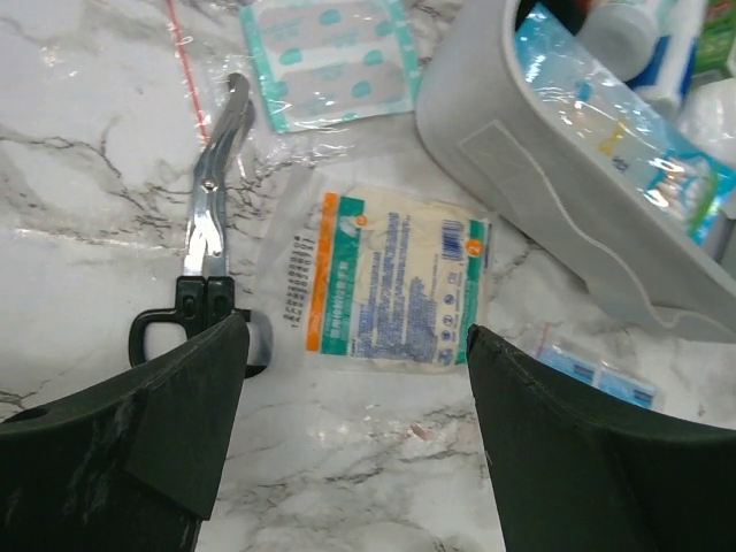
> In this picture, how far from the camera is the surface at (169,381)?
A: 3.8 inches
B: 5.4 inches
A
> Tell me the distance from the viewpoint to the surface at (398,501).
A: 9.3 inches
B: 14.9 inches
A
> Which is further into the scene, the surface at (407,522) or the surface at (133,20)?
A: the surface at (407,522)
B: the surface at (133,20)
A
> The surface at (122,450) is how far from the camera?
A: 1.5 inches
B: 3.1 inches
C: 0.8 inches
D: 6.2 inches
B
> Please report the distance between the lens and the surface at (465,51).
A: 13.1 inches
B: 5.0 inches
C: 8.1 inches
C
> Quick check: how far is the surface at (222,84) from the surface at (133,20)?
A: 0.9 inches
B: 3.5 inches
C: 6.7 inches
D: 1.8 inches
D
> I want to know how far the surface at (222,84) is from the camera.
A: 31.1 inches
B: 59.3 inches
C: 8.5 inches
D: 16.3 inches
C
